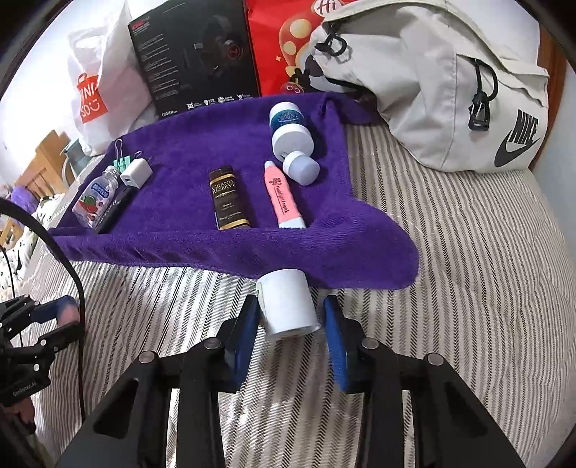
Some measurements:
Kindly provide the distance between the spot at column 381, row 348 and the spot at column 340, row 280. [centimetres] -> roughly 5.6 cm
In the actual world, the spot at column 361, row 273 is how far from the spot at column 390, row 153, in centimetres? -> roughly 15.2 cm
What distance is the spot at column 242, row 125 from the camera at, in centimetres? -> roughly 24.2 cm
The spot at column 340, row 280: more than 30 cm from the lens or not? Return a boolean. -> false
